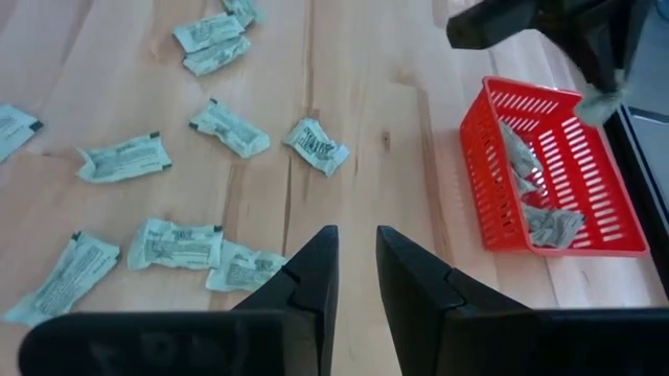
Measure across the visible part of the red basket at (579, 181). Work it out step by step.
True span: about 11.8 cm
Opposite edges: (472, 186), (611, 156)
Span in pixels = sqrt((611 - 472)^2 + (186 - 156)^2) = 142 px
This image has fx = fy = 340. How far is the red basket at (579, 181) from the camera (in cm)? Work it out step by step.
Distance from the camera = focal length * true span / span in pixels = 340 * 11.8 / 142 = 28.3 cm
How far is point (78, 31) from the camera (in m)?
0.267
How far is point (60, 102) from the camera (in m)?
0.240
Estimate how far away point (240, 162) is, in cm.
25.8
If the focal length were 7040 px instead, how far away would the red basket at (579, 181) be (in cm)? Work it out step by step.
Distance from the camera = focal length * true span / span in pixels = 7040 * 11.8 / 142 = 585.0 cm
